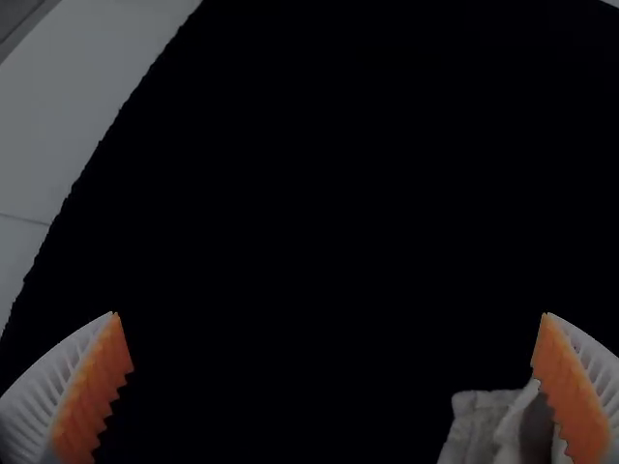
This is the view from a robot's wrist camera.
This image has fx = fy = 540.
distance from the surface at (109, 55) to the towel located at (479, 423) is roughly 418 mm
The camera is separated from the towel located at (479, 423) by 248 mm.
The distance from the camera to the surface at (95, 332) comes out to 107 mm.
